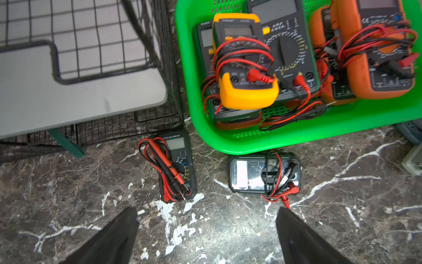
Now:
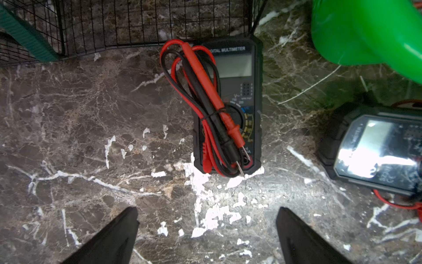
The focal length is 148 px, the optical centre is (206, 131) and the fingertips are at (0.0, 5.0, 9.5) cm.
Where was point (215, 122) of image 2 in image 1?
[167, 173]
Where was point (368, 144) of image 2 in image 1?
[240, 172]
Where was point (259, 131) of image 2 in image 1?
[193, 173]
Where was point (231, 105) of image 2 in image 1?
[176, 163]
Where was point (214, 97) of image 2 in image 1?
[165, 161]
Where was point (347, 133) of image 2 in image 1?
[230, 168]
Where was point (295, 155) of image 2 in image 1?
[218, 183]
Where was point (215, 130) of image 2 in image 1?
[168, 177]
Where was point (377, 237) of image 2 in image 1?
[271, 223]
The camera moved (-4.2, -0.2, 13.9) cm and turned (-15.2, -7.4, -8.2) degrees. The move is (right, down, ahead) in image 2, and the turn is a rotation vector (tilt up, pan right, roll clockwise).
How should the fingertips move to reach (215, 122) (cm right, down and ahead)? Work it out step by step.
Same point in image 1: (167, 173)
Lens distortion: small
Corrected for the turn = (167, 173) rotated by (15.2, 7.4, 8.2) degrees = (185, 128)
Parallax in x = 185 - 215 = -30 px
Pixels from centre = 185 - 206 = -21 px
Depth = (focal length × move right - pixels from centre × move ahead) / parallax = (148 × (-4.2) - (-21) × 13.9) / (-30) = (-621.6 - (-291.9)) / (-30) = -329.7 / (-30) = 11.0 cm
Right of the camera = (x - centre x) × depth / focal length = (215 - 206) × 11.0 / 148 = 0.7 cm
Down from the camera = (y - centre y) × depth / focal length = (122 - 131) × 11.0 / 148 = -0.7 cm
From the fingertips = (right, down, depth) - fingertips = (0.7, -0.7, 11.0) - (0.0, 5.0, 9.5) = (0.7, -5.7, 1.5) cm
Between the fingers? no
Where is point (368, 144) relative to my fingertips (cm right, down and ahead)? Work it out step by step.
Same point in image 1: (240, 172)
Lens distortion: small
Corrected for the turn = (240, 172) rotated by (15.2, 7.4, 8.2) degrees = (256, 138)
Parallax in x = 256 - 368 = -112 px
Pixels from centre = 256 - 206 = 50 px
Depth = (focal length × move right - pixels from centre × move ahead) / parallax = (148 × (-4.2) - 50 × 13.9) / (-112) = (-621.6 - 695) / (-112) = -1316.6 / (-112) = 11.8 cm
Right of the camera ≈ 13.1 cm
Down from the camera ≈ 1.0 cm
From the fingertips = (right, down, depth) - fingertips = (13.1, 1.0, 11.8) - (0.0, 5.0, 9.5) = (13.1, -4.0, 2.3) cm
Between the fingers? no
